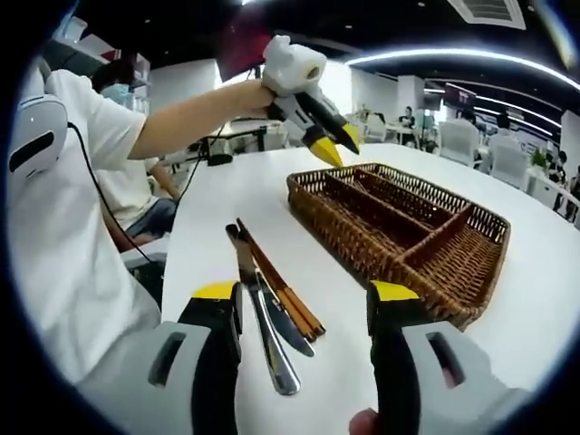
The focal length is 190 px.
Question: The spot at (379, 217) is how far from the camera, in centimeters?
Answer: 26.4 centimeters.

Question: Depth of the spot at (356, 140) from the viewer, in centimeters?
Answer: 27.0 centimeters.

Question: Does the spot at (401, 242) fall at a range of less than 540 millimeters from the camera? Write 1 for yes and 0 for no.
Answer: 1

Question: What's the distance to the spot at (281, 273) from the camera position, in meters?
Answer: 0.207 meters.

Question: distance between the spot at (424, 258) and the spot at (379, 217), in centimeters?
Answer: 9.3 centimeters.

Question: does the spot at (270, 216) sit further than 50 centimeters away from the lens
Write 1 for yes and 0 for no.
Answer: 0

